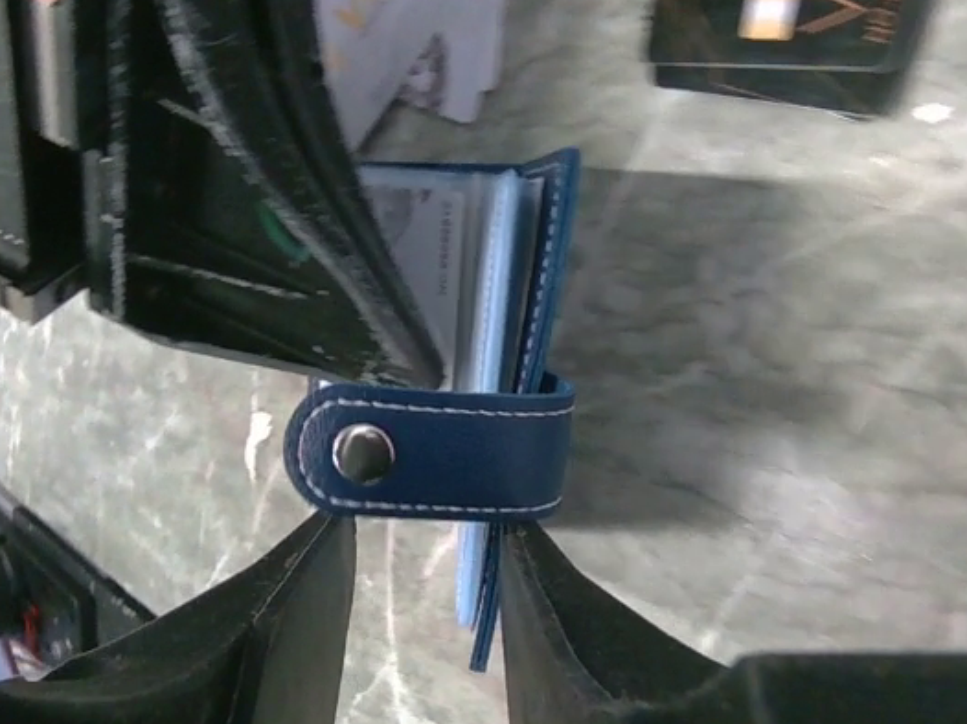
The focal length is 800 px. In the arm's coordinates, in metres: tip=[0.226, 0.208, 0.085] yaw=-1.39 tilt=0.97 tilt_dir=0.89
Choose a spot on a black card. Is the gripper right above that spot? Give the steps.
Black card: pixel (842, 28)
Spot straight below the gripper: (634, 452)
Offset right in the image ≈ 0.043 m
Offset up in the image ≈ 0.091 m
Image right, in the arm's axes = (cos(yaw), sin(yaw)) = (cos(-1.39), sin(-1.39)) = (0.180, -0.984)
Image up, in the arm's axes = (-sin(yaw), cos(yaw)) = (0.984, 0.180)
Move = offset right × image right + offset up × image up = 0.043 × (0.180, -0.984) + 0.091 × (0.984, 0.180) = (0.097, -0.026) m
Target = tip + move = (0.226, 0.208) + (0.097, -0.026) = (0.323, 0.182) m
Distance to move = √(0.097² + (-0.026)²) = 0.100 m
Lined up (within 0.02 m)? 0.100 ≥ 0.02, so no
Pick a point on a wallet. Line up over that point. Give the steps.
Wallet: pixel (453, 452)
Spot straight below the gripper: (634, 452)
Offset right in the image ≈ 0.019 m (as if seen from straight overhead; perspective puts the point's pixel left of the landing spot)
Offset up in the image ≈ 0.018 m
Image right, in the arm's axes = (cos(yaw), sin(yaw)) = (cos(-1.39), sin(-1.39)) = (0.180, -0.984)
Image up, in the arm's axes = (-sin(yaw), cos(yaw)) = (0.984, 0.180)
Move = offset right × image right + offset up × image up = 0.019 × (0.180, -0.984) + 0.018 × (0.984, 0.180) = (0.021, -0.015) m
Target = tip + move = (0.226, 0.208) + (0.021, -0.015) = (0.247, 0.193) m
Distance to move = √(0.021² + (-0.015)²) = 0.026 m
Lined up to begin with (within 0.02 m)? 0.026 ≥ 0.02, so no
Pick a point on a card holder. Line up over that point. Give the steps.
Card holder: pixel (398, 452)
Spot straight below the gripper: (634, 452)
Offset right in the image ≈ 0.014 m (as if seen from straight overhead; perspective puts the point's pixel left of the landing spot)
Offset up in the image ≈ 0.019 m
Image right, in the arm's axes = (cos(yaw), sin(yaw)) = (cos(-1.39), sin(-1.39)) = (0.180, -0.984)
Image up, in the arm's axes = (-sin(yaw), cos(yaw)) = (0.984, 0.180)
Move = offset right × image right + offset up × image up = 0.014 × (0.180, -0.984) + 0.019 × (0.984, 0.180) = (0.021, -0.010) m
Target = tip + move = (0.226, 0.208) + (0.021, -0.010) = (0.247, 0.198) m
Distance to move = √(0.021² + (-0.010)²) = 0.023 m
Lined up to begin with (within 0.02 m)? 0.023 ≥ 0.02, so no
